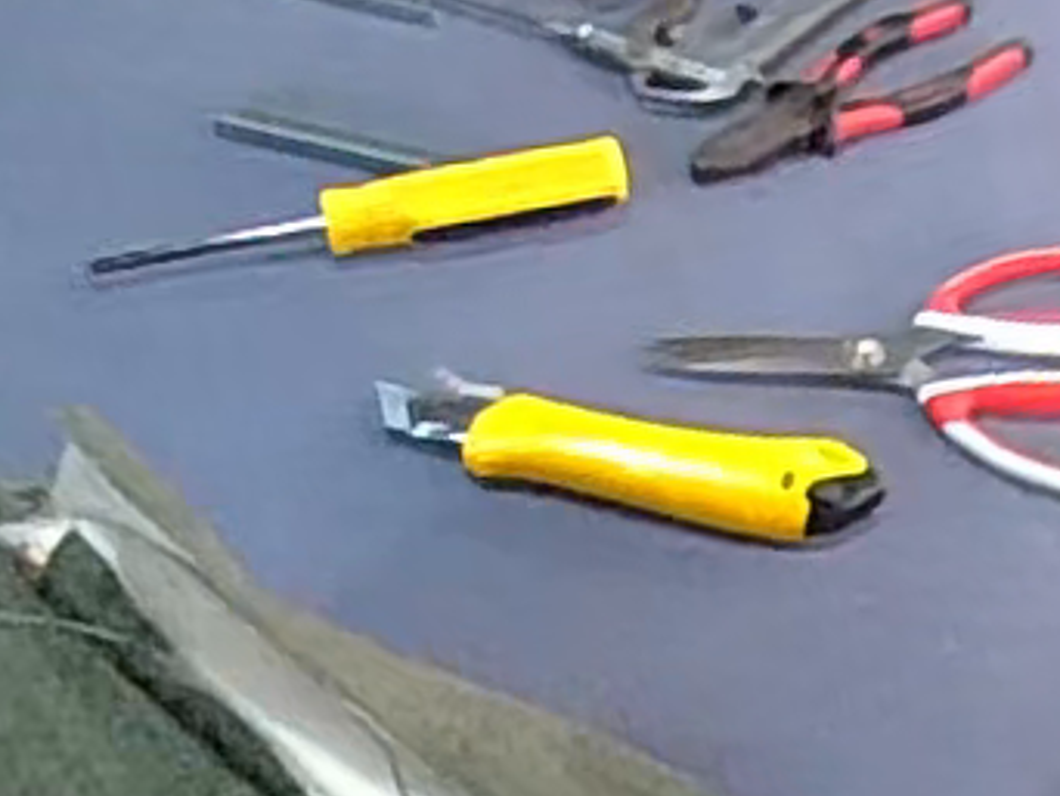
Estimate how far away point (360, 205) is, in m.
0.680
